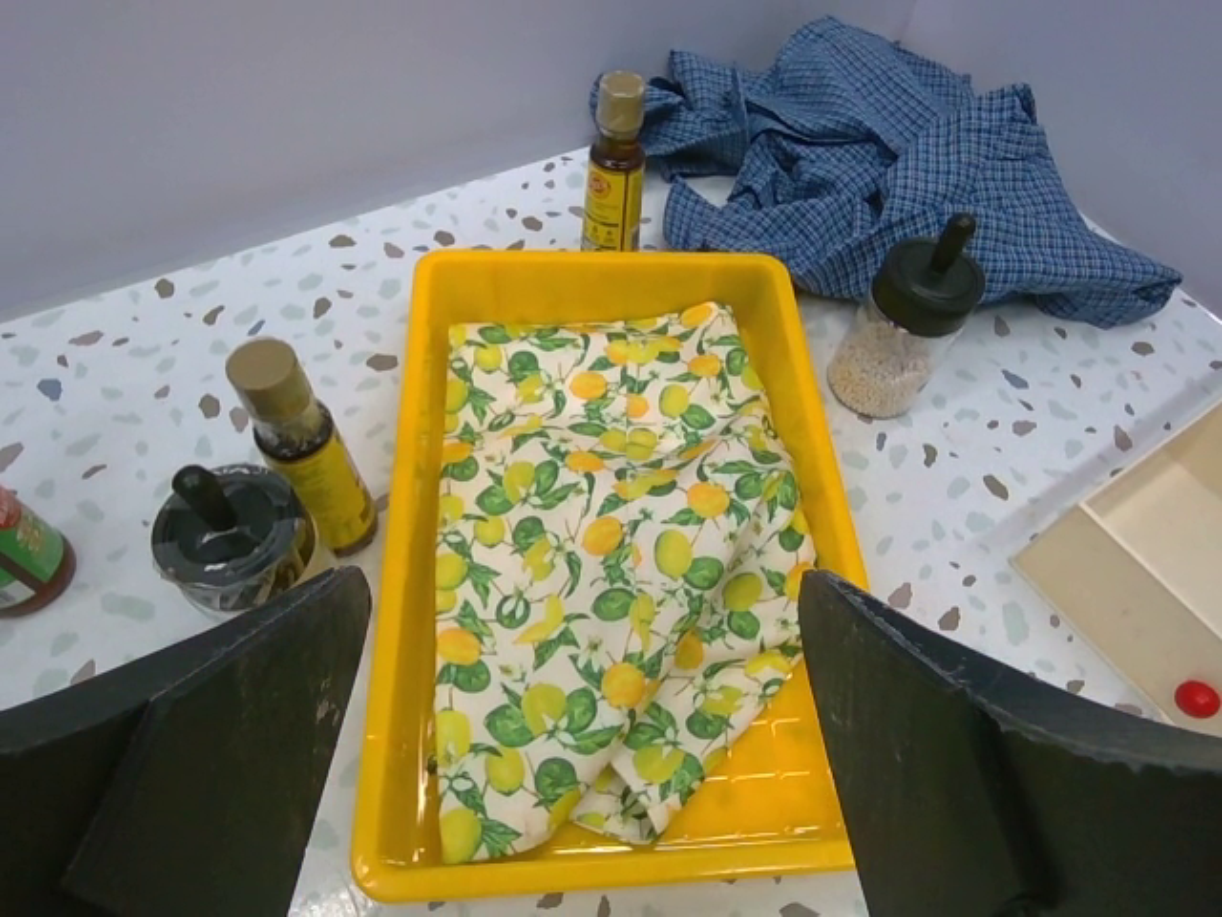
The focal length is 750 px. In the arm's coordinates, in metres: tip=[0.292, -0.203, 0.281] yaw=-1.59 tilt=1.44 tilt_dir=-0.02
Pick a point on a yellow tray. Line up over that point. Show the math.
Yellow tray: pixel (760, 816)
Spot straight below the gripper: (573, 805)
Gap right in the picture ≈ 0.094 m
Gap up in the picture ≈ 0.001 m
Picture right, in the arm's axes = (cos(yaw), sin(yaw)) = (cos(-1.59), sin(-1.59)) = (-0.019, -1.000)
Picture up, in the arm's axes = (-sin(yaw), cos(yaw)) = (1.000, -0.019)
Move = gap right × picture right + gap up × picture up = 0.094 × (-0.019, -1.000) + 0.001 × (1.000, -0.019) = (-0.001, -0.094) m
Goal = tip + move = (0.292, -0.203) + (-0.001, -0.094) = (0.291, -0.297) m
Length of the move = √((-0.001)² + (-0.094)²) = 0.094 m
Lined up already (within 0.02 m)? 0.094 ≥ 0.02, so no
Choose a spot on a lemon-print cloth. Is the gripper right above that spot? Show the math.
Lemon-print cloth: pixel (625, 553)
Spot straight below the gripper: (573, 805)
Gap right in the picture ≈ 0.022 m
Gap up in the picture ≈ 0.115 m
Picture right, in the arm's axes = (cos(yaw), sin(yaw)) = (cos(-1.59), sin(-1.59)) = (-0.019, -1.000)
Picture up, in the arm's axes = (-sin(yaw), cos(yaw)) = (1.000, -0.019)
Move = gap right × picture right + gap up × picture up = 0.022 × (-0.019, -1.000) + 0.115 × (1.000, -0.019) = (0.115, -0.024) m
Goal = tip + move = (0.292, -0.203) + (0.115, -0.024) = (0.407, -0.227) m
Length of the move = √(0.115² + (-0.024)²) = 0.117 m
Lined up (within 0.02 m)? 0.117 ≥ 0.02, so no
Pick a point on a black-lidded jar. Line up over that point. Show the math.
Black-lidded jar: pixel (927, 287)
Spot straight below the gripper: (573, 805)
Gap right in the picture ≈ 0.196 m
Gap up in the picture ≈ 0.267 m
Picture right, in the arm's axes = (cos(yaw), sin(yaw)) = (cos(-1.59), sin(-1.59)) = (-0.019, -1.000)
Picture up, in the arm's axes = (-sin(yaw), cos(yaw)) = (1.000, -0.019)
Move = gap right × picture right + gap up × picture up = 0.196 × (-0.019, -1.000) + 0.267 × (1.000, -0.019) = (0.263, -0.201) m
Goal = tip + move = (0.292, -0.203) + (0.263, -0.201) = (0.555, -0.404) m
Length of the move = √(0.263² + (-0.201)²) = 0.331 m
Lined up already (within 0.02 m)? 0.331 ≥ 0.02, so no
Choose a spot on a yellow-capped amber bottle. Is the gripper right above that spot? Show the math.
Yellow-capped amber bottle: pixel (617, 153)
Spot straight below the gripper: (573, 805)
Gap right in the picture ≈ 0.014 m
Gap up in the picture ≈ 0.368 m
Picture right, in the arm's axes = (cos(yaw), sin(yaw)) = (cos(-1.59), sin(-1.59)) = (-0.019, -1.000)
Picture up, in the arm's axes = (-sin(yaw), cos(yaw)) = (1.000, -0.019)
Move = gap right × picture right + gap up × picture up = 0.014 × (-0.019, -1.000) + 0.368 × (1.000, -0.019) = (0.368, -0.021) m
Goal = tip + move = (0.292, -0.203) + (0.368, -0.021) = (0.660, -0.224) m
Length of the move = √(0.368² + (-0.021)²) = 0.369 m
Lined up (within 0.02 m)? 0.369 ≥ 0.02, so no
